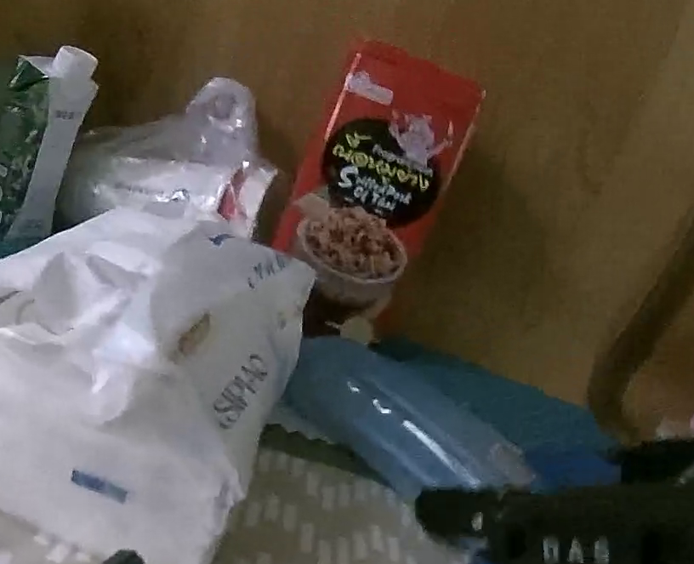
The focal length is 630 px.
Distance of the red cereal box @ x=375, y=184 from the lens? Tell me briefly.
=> About 36.7 centimetres.
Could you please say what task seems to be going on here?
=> A gripper seems to be near a group of packaged items, perhaps to pick one up, though the exact task isn't clear.
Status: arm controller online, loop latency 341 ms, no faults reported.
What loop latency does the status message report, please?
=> The reported loop latency is 341 ms.
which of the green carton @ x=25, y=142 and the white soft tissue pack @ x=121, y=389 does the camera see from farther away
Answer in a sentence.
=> The green carton is the farther one.
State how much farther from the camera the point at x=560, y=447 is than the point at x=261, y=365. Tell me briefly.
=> Close to 17.2 centimetres.
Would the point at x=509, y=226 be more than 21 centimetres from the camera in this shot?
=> yes
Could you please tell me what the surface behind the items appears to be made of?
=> Wood or wood-effect board
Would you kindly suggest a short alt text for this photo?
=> Assorted packages against a wooden surface
